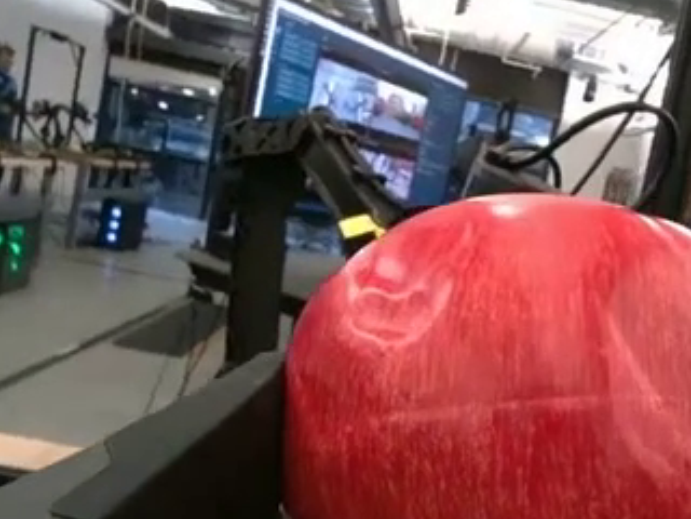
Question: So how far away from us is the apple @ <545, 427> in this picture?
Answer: approximately 0.08 meters

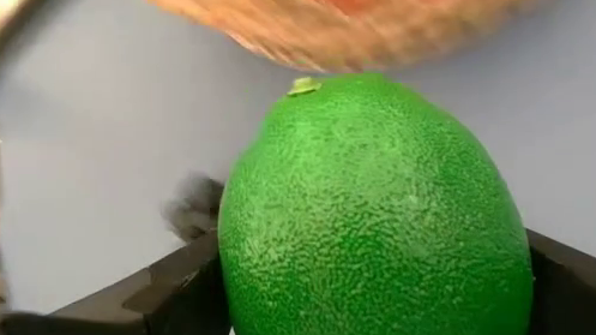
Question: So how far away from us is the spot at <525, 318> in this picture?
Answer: approximately 0.07 meters

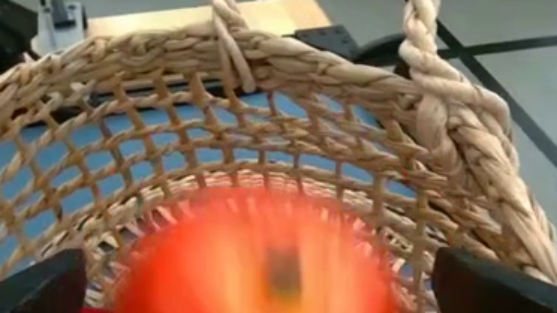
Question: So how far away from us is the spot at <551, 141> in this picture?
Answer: approximately 1.82 meters

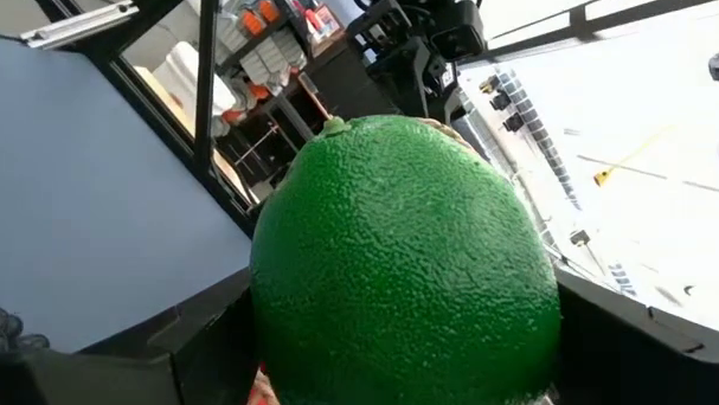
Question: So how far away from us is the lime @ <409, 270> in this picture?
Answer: approximately 0.06 meters

